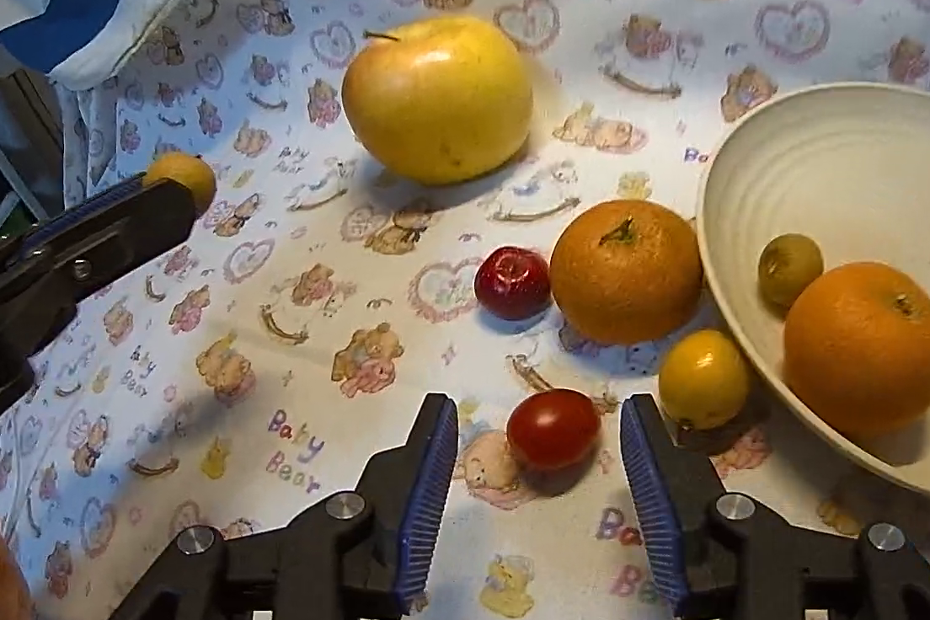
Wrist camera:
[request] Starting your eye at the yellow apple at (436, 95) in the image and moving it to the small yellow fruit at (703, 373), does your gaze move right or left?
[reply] Right.
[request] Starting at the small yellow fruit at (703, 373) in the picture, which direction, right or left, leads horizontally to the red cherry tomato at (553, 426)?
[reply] Left.
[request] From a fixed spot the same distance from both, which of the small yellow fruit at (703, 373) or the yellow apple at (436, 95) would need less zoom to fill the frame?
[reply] The yellow apple.
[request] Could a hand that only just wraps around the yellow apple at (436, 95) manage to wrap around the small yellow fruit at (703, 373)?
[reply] Yes.
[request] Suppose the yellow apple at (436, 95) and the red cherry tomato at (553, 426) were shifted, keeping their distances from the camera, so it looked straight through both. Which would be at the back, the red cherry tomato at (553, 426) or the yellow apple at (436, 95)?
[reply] The yellow apple.
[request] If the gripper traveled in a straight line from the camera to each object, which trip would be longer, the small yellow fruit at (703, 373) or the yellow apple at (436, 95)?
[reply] The yellow apple.
